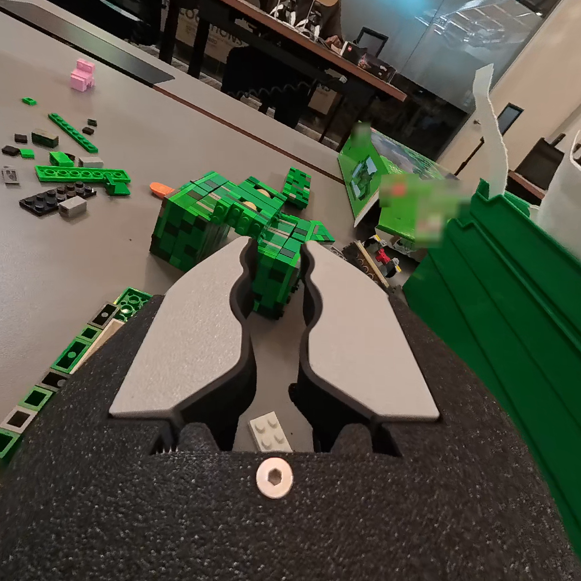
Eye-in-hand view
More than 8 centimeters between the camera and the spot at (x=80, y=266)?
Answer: Yes
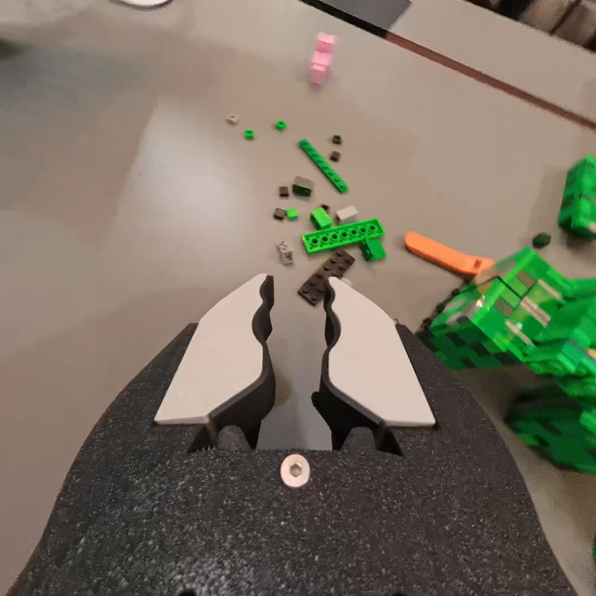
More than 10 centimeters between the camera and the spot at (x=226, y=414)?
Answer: No
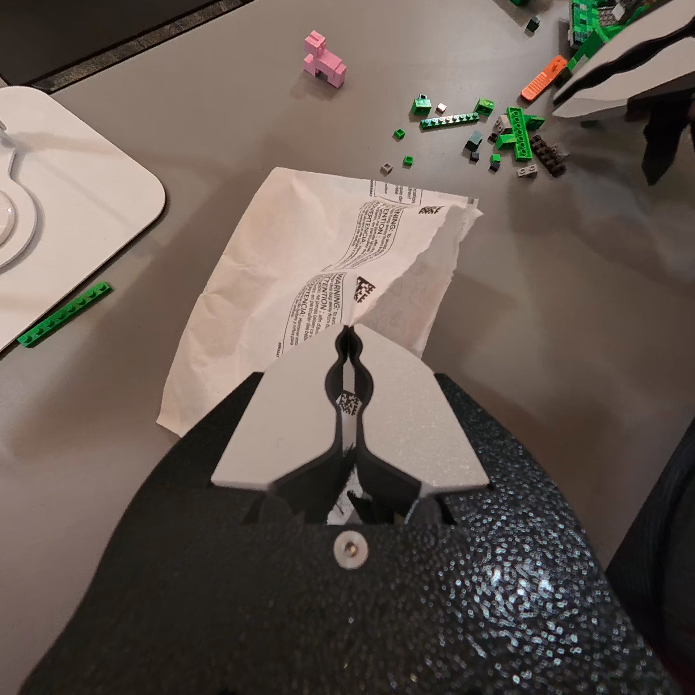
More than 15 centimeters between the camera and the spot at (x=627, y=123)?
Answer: Yes
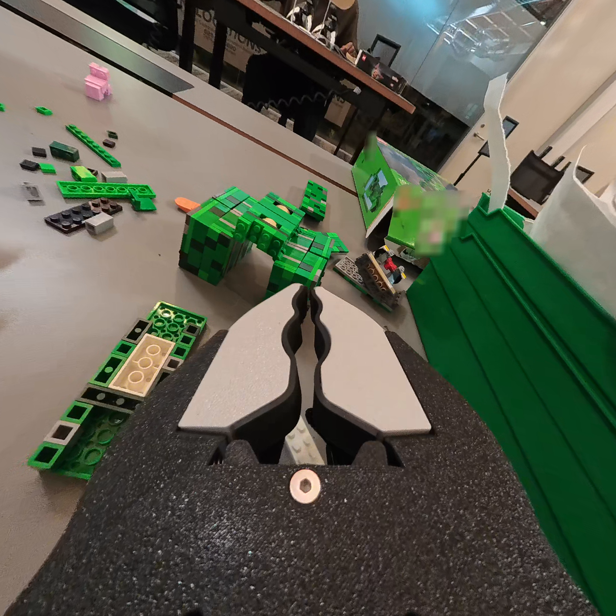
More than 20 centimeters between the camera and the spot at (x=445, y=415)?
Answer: No
